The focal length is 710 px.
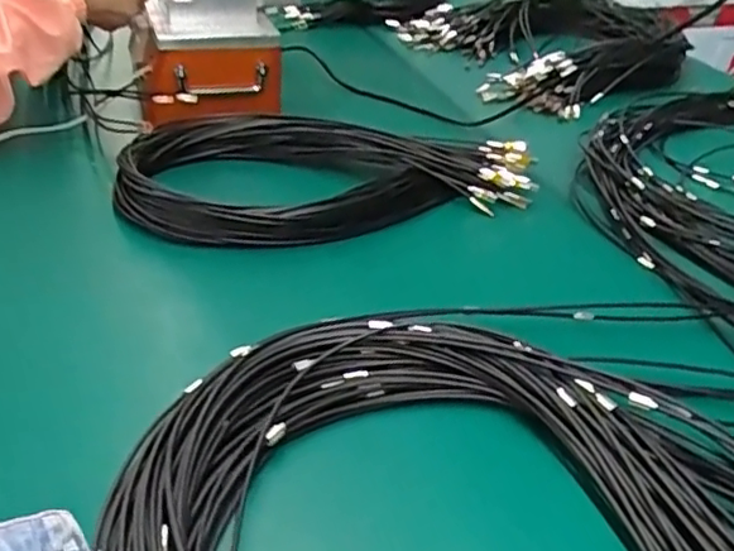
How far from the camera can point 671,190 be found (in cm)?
85.4

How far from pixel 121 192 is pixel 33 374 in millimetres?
427

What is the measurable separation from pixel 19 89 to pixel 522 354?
2.192 ft

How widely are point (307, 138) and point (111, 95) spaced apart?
0.244 m

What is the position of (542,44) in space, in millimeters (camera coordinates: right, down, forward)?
(347, -455, 1406)

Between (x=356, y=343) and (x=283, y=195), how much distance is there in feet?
1.151

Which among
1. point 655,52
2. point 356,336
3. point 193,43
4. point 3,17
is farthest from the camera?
point 655,52

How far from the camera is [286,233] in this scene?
703 millimetres

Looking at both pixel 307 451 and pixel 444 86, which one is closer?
pixel 307 451

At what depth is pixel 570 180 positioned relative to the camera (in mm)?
867

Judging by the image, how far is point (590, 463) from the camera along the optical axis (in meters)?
0.465

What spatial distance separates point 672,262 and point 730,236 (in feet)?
0.316

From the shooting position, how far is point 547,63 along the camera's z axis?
1119 mm

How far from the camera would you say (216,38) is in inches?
34.09

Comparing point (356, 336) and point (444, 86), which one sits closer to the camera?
point (356, 336)

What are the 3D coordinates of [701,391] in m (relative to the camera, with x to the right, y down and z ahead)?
(0.261, 0.090, 0.556)

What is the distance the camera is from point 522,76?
3.724 ft

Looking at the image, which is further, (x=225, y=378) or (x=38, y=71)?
(x=38, y=71)

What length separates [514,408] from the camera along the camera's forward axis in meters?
0.517

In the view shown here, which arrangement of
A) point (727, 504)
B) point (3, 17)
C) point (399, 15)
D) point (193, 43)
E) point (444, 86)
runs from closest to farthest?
point (727, 504) < point (3, 17) < point (193, 43) < point (444, 86) < point (399, 15)

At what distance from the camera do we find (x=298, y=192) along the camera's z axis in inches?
33.47

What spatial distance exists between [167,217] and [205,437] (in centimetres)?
30.6

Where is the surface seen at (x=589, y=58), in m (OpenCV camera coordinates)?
(0.347, -0.338, 1.111)
